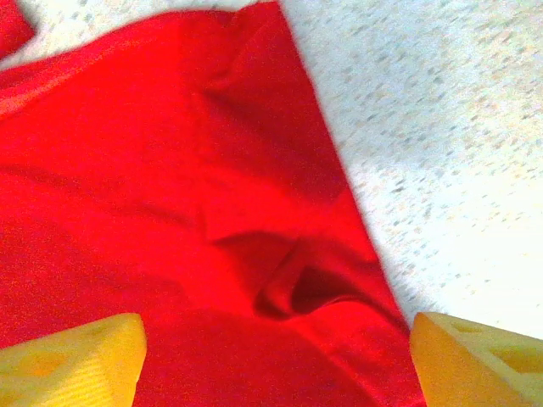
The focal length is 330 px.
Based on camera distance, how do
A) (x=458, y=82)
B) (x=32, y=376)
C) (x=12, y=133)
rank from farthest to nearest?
(x=458, y=82)
(x=12, y=133)
(x=32, y=376)

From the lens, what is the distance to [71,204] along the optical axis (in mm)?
180

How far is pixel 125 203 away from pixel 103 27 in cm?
9.8

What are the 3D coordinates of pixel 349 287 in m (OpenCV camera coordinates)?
(0.044, 0.047, 0.193)

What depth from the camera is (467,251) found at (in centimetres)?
20.2

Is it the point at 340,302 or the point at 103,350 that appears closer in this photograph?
the point at 103,350

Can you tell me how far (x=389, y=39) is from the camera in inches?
7.64

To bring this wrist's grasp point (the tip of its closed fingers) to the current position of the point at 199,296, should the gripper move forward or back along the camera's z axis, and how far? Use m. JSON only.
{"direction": "forward", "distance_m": 0.094}

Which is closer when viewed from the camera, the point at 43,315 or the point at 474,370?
the point at 474,370

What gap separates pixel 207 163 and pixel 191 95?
0.122 ft

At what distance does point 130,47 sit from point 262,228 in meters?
0.122

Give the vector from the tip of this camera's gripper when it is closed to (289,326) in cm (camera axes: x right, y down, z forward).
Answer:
(0.9, 3.5, 10.1)

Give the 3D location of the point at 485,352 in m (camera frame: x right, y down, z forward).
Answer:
(0.043, 0.030, 0.067)

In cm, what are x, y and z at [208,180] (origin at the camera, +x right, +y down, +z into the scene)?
(-3.5, -1.5, 18.1)

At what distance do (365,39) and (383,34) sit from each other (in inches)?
0.44

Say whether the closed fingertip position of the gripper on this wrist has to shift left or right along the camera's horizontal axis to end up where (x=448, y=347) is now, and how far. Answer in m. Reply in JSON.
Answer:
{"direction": "right", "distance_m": 0.039}

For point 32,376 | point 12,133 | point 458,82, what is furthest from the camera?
point 458,82

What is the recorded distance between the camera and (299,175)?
0.188m

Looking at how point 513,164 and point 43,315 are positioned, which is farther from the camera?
point 513,164

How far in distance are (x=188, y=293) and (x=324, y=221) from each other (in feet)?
0.285

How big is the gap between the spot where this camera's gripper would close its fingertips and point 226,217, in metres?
0.101

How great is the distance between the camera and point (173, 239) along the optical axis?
183 millimetres

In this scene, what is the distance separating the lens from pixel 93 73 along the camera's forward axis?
0.580ft

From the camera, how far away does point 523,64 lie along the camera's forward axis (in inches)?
7.90

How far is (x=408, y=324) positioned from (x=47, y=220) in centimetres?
21.6

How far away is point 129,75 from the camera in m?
0.176

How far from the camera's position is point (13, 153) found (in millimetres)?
174
